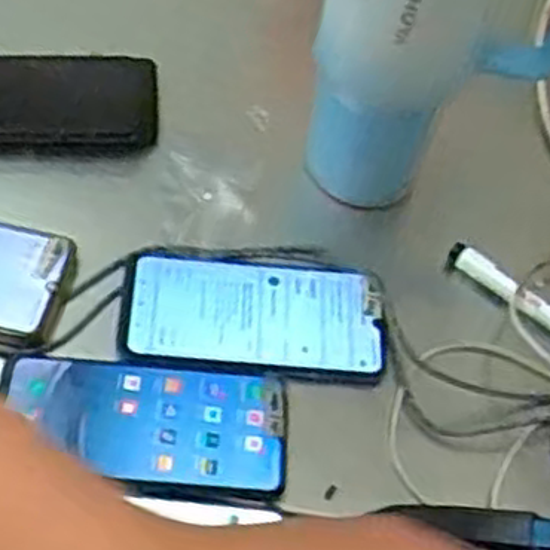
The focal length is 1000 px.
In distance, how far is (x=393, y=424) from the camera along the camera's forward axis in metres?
0.613

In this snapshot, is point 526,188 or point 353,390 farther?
point 526,188

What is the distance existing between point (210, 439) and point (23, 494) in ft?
0.889

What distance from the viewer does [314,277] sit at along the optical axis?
0.634 m

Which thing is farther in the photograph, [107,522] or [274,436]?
[274,436]

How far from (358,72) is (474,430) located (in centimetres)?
21.9

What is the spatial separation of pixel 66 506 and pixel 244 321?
318 mm

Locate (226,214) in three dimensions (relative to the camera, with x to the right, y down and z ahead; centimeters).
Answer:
(-3.3, -4.1, 68.8)

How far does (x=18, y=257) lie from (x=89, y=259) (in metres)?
0.051

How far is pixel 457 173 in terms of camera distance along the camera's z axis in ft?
2.317

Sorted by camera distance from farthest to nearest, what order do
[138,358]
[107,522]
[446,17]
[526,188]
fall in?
[526,188], [138,358], [446,17], [107,522]

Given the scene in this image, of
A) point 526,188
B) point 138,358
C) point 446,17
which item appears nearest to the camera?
point 446,17

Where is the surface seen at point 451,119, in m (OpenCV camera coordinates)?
(0.118, -0.105, 0.679)

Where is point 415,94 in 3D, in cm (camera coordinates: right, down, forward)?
(8.1, -10.5, 58.5)

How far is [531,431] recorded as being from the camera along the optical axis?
1.984ft

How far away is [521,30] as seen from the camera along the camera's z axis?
0.549 metres

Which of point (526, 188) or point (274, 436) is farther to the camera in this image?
point (526, 188)

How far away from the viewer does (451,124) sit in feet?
2.232

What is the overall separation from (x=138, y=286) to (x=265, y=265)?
81mm

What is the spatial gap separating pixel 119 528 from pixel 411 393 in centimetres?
32.2

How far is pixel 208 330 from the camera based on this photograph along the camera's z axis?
1.994ft

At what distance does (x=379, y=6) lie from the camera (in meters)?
0.539

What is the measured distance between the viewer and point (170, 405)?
1.886ft
